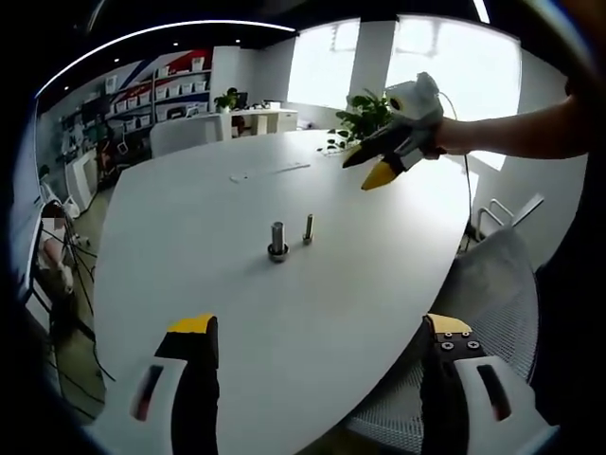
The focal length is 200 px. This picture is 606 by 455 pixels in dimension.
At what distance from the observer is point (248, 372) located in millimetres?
186

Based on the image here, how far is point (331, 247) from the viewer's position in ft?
1.252

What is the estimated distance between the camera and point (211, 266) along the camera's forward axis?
303 millimetres

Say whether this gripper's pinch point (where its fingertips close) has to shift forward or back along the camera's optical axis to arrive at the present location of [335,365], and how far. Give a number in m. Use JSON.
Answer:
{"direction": "forward", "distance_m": 0.093}

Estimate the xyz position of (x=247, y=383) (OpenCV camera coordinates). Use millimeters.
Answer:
(-78, 174, 174)

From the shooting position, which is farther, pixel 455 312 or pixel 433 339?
pixel 455 312

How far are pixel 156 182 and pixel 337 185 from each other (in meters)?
0.634

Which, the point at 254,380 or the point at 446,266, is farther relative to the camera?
the point at 446,266

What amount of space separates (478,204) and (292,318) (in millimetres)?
2666

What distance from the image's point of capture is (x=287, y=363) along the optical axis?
0.204 m

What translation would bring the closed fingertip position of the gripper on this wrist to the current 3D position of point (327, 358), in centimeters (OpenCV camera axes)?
(1.1, 9.9, 9.9)

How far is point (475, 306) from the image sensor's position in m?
0.241

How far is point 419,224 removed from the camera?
0.499 meters

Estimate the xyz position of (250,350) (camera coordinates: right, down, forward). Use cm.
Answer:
(-8.0, 14.6, 20.9)

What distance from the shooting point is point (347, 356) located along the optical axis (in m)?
0.219

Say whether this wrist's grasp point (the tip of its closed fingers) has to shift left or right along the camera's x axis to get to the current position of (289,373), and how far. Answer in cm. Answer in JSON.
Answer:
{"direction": "left", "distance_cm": 3.4}

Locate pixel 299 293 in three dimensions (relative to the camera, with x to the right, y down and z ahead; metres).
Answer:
(-0.023, 0.092, 0.292)

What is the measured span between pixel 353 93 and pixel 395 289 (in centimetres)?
326.7

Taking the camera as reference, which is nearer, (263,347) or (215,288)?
(263,347)

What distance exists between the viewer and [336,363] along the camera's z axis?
211 mm

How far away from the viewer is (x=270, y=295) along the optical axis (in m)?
0.281

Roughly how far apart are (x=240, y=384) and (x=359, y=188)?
0.599m

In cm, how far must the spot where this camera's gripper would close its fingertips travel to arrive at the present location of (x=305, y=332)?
14.7

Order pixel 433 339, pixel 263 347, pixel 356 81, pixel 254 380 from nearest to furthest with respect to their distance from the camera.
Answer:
1. pixel 433 339
2. pixel 254 380
3. pixel 263 347
4. pixel 356 81

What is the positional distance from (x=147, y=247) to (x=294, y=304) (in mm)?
323

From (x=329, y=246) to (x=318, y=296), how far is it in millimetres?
116

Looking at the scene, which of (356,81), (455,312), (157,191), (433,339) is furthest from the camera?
(356,81)
